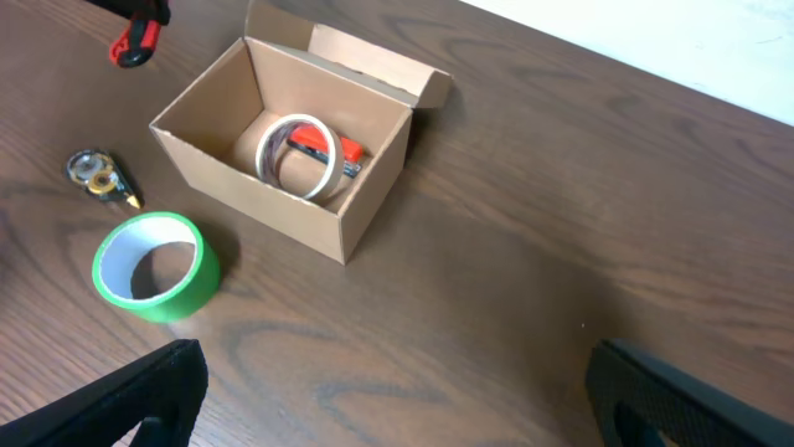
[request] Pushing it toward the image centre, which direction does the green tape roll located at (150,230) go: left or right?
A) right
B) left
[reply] A)
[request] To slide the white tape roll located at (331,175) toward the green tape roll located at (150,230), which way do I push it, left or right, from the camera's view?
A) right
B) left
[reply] B)
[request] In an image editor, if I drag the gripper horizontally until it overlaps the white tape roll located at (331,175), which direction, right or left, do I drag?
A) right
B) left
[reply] B)
